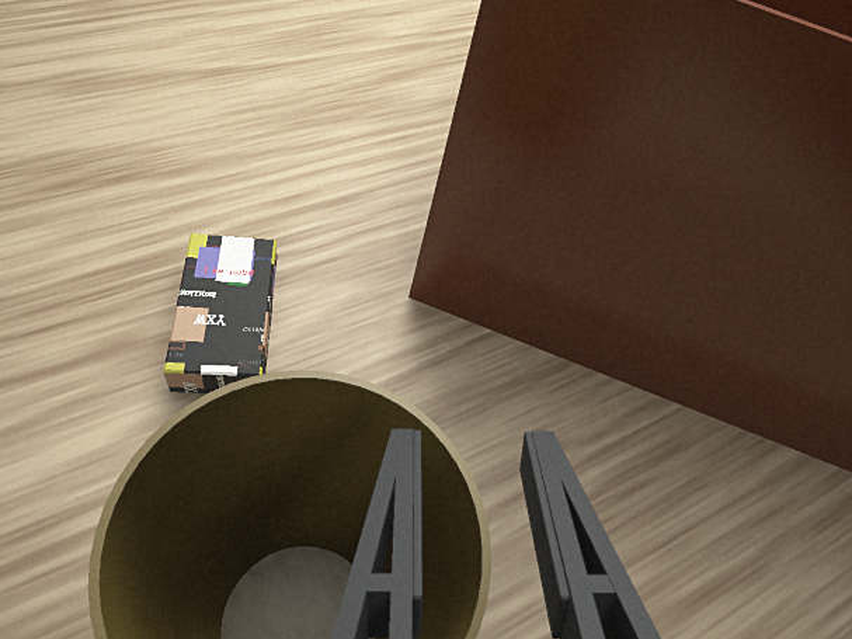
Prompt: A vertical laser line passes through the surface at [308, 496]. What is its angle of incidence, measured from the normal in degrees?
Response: 82

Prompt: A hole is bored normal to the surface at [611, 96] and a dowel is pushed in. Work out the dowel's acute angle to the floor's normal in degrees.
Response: 90

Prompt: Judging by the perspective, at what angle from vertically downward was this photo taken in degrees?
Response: 34

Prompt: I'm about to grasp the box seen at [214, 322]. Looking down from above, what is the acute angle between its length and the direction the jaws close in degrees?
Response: 88

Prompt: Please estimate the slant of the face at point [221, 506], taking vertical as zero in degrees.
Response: 6

